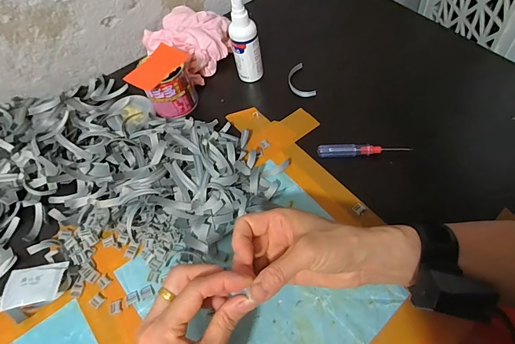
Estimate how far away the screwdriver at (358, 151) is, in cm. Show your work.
Edges: (316, 151), (411, 148)
True size across the line of sight: about 12.5 cm
Size in the image = sqrt((411 - 316)^2 + (151 - 148)^2) = 95 px
Focal length: about 350 px
Distance from the camera = focal length * true size / size in the image = 350 * 12.5 / 95 = 46.1 cm
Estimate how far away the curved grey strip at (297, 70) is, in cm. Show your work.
Edges: (295, 65), (312, 97)
True size across the line of sight: about 5.7 cm
Size in the image = sqrt((312 - 295)^2 + (97 - 65)^2) = 36 px
Distance from the camera = focal length * true size / size in the image = 350 * 5.7 / 36 = 55.4 cm
